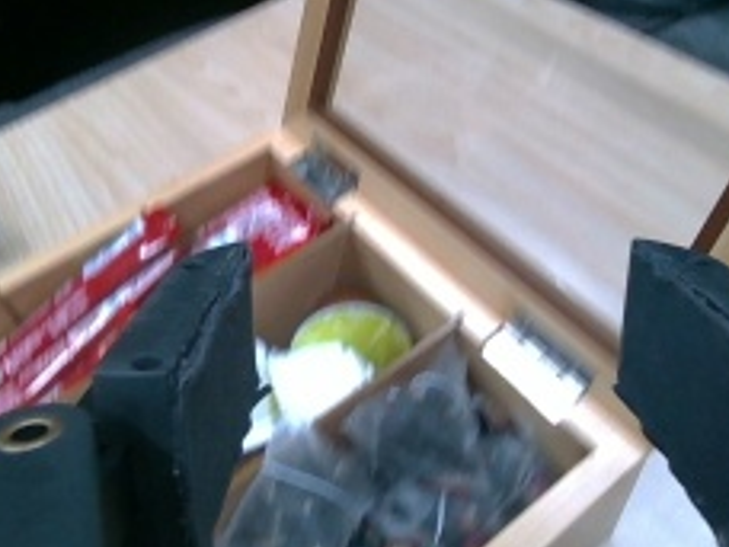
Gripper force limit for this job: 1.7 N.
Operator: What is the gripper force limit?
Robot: 1.7 N
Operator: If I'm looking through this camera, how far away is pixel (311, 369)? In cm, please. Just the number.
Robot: 27.2
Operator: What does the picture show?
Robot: A blurry close-up of an open, divided wooden box holding red packets, a yellow-green round item, white material and clear plastic bags, with dark gripper fingers at the edges.
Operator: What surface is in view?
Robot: A light wood-grain surface.
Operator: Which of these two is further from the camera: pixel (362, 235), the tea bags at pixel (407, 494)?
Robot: pixel (362, 235)
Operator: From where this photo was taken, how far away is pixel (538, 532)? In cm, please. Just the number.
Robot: 21.3
